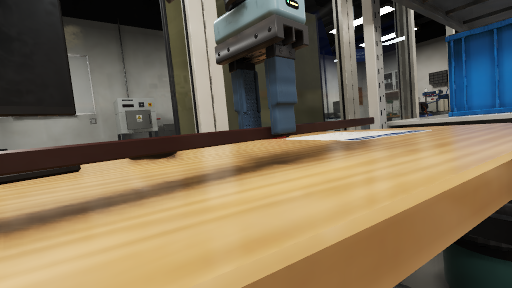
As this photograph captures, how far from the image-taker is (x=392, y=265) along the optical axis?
0.110 metres

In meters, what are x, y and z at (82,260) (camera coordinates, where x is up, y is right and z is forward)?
(-0.041, -0.061, 0.087)

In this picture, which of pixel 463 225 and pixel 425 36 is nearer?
pixel 463 225

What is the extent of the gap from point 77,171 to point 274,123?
322 mm

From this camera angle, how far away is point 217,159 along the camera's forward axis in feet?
1.178

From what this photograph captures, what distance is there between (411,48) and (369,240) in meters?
2.775

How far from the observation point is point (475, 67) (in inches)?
31.07

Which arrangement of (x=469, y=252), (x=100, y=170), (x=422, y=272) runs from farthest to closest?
1. (x=422, y=272)
2. (x=469, y=252)
3. (x=100, y=170)

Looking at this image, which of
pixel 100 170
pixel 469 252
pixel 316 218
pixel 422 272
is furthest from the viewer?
pixel 422 272

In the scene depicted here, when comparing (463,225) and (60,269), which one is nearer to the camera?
(60,269)

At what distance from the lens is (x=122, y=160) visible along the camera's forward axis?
507 mm

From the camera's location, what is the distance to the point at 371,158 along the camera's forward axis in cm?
24.0

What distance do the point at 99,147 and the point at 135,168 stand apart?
0.709 feet

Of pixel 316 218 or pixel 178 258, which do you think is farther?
pixel 316 218

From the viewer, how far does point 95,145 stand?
0.145 m

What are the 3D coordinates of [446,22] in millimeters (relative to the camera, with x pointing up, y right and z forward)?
(672, 1054, 1364)

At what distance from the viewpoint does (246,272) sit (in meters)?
0.073

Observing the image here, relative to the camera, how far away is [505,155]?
19.7 centimetres

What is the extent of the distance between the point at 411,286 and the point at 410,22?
2302mm

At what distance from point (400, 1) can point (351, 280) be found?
130.2cm

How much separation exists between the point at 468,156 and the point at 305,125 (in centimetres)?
14.7

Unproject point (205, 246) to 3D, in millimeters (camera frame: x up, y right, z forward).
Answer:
(-37, -18, 89)

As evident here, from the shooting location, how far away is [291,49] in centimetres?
24.5
